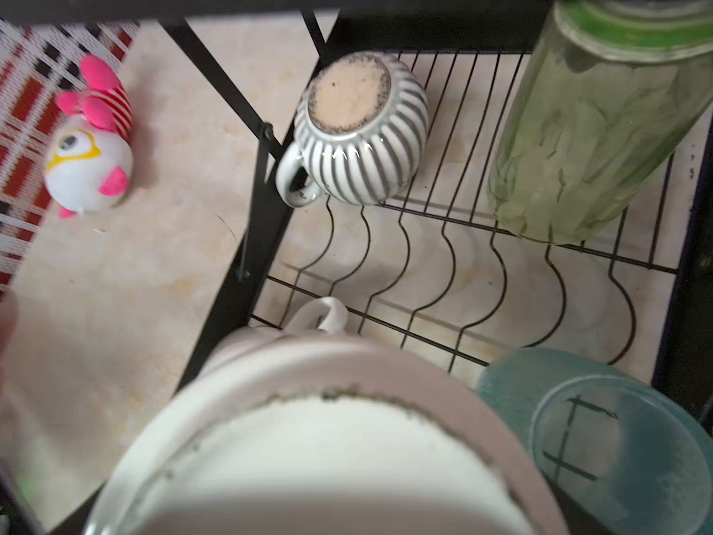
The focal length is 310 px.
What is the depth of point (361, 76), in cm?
20.8
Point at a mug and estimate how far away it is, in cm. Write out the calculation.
Pixel: (356, 147)
Edge pixels: (295, 115), (419, 158)
Span in the image = √((419 - 295)² + (158 - 115)²) = 131 px
True span ≈ 9.6 cm
Distance = focal length × true span / span in the image = 310 × 9.6 / 131 = 22.7 cm
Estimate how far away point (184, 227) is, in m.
0.378
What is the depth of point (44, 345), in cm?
41.9
